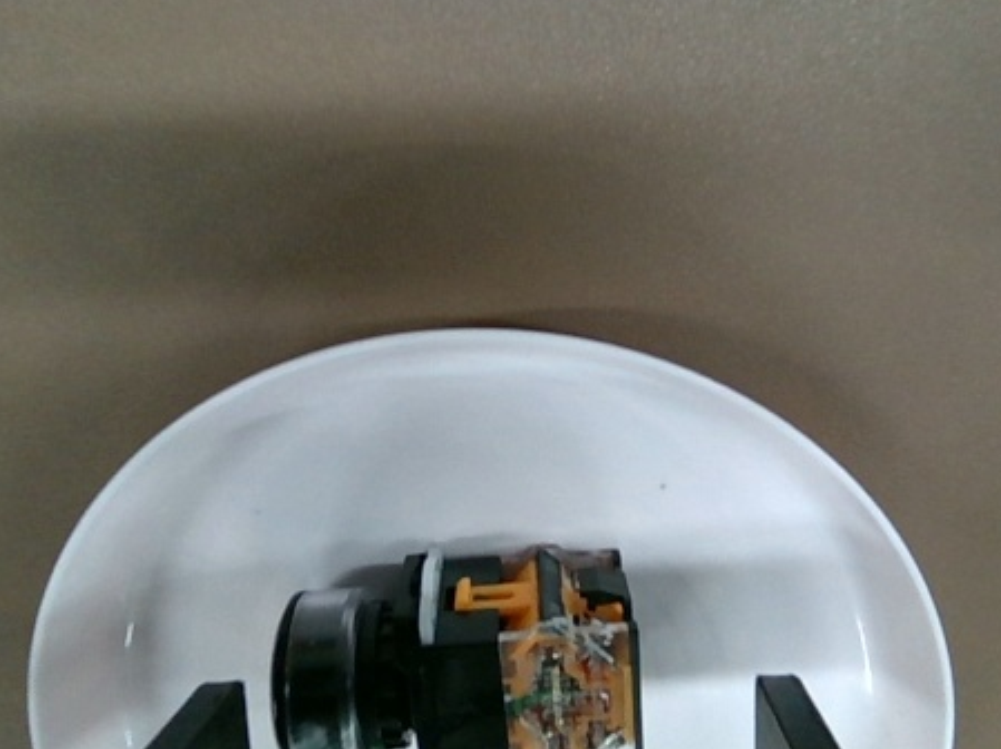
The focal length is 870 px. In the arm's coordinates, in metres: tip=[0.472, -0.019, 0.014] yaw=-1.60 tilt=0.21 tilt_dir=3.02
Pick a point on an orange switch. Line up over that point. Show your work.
Orange switch: pixel (487, 663)
Going straight down, the gripper lands at: (500, 694)
Error right in the image ≈ -0.001 m
Error up in the image ≈ 0.013 m
Image right, in the arm's axes = (cos(yaw), sin(yaw)) = (cos(-1.60), sin(-1.60)) = (-0.029, -1.000)
Image up, in the arm's axes = (-sin(yaw), cos(yaw)) = (1.000, -0.029)
Move = error right * image right + error up * image up = -0.001 * (-0.029, -1.000) + 0.013 * (1.000, -0.029) = (0.013, 0.001) m
New position = tip + move = (0.472, -0.019) + (0.013, 0.001) = (0.485, -0.018) m
Length of the move = sqrt(0.013^2 + 0.001^2) = 0.013 m
Lined up before moving (within 0.02 m)? 0.013 < 0.02, so yes
